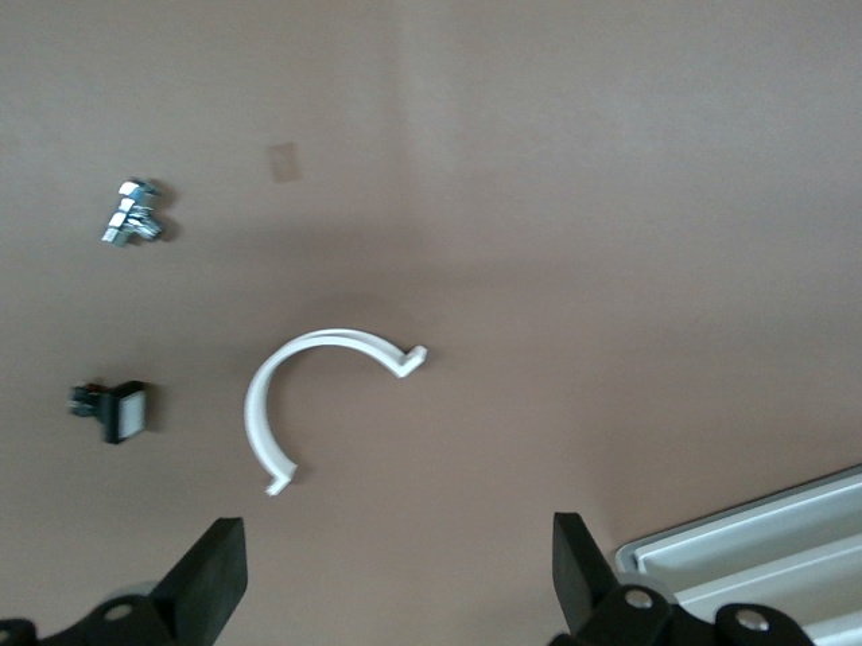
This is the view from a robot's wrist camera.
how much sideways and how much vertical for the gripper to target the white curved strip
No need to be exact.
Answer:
Left: 4 cm, then up: 2 cm.
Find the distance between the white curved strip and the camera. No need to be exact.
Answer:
45 cm.
